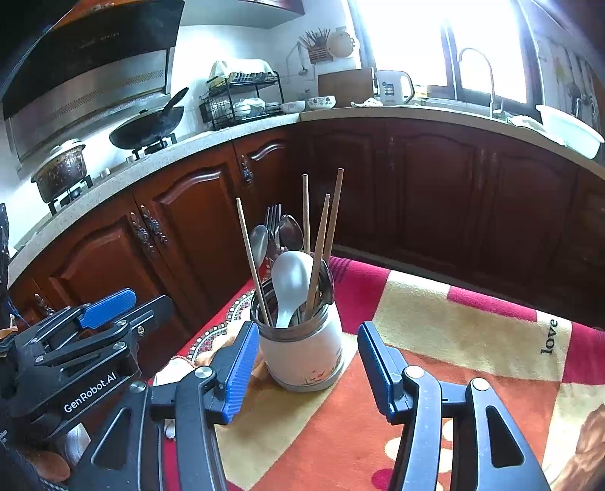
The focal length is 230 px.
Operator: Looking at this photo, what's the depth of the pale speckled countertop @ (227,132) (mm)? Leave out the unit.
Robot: 664
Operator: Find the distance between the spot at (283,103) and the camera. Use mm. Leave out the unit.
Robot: 1218
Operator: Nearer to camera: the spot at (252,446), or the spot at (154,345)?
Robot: spot at (252,446)
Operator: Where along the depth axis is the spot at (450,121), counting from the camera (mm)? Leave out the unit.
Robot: 566
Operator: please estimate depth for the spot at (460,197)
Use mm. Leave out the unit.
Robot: 721
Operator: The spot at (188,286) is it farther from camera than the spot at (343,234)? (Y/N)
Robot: N
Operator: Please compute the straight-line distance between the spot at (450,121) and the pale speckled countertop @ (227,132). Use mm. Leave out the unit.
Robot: 771
